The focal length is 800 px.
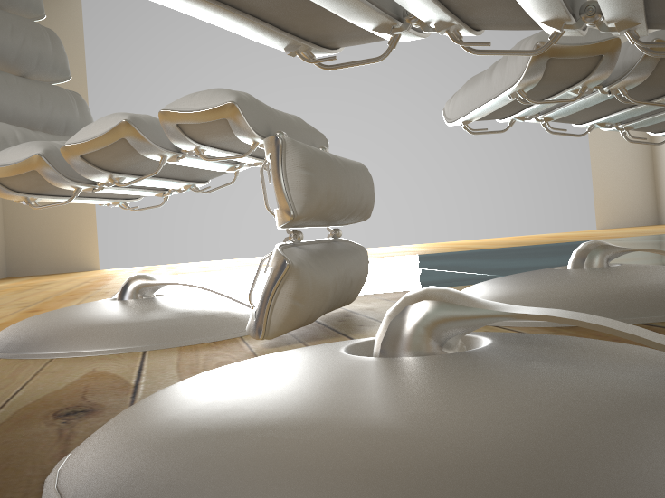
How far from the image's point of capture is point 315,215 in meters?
1.20

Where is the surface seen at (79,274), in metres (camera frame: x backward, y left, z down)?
(-5.88, 1.86, 0.19)

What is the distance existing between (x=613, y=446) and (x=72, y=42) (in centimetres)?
690

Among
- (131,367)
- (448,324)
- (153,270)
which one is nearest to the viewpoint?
(448,324)

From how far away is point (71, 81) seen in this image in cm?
665

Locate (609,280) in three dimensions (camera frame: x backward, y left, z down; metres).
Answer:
(-1.23, -0.42, 0.05)

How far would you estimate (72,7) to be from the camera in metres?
6.64

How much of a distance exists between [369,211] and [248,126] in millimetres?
471

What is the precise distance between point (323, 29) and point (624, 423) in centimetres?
47

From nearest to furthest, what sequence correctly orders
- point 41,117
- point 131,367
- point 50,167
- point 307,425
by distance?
1. point 307,425
2. point 131,367
3. point 50,167
4. point 41,117

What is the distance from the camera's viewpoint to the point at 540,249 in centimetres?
401

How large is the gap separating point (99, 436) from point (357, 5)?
40 cm

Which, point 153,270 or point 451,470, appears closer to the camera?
point 451,470

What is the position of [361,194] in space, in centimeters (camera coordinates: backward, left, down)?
(-144, -5, -10)

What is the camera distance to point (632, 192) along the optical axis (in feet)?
25.3

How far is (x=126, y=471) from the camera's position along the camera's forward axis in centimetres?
48

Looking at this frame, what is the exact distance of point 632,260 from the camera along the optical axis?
2.52 m

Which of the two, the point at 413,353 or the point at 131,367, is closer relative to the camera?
the point at 413,353

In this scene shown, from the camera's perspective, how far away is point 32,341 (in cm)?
127

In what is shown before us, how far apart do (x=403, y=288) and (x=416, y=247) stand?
4230 millimetres

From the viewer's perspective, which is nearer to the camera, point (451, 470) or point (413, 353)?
point (451, 470)

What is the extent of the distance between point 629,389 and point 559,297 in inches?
28.7

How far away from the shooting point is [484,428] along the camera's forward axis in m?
0.43
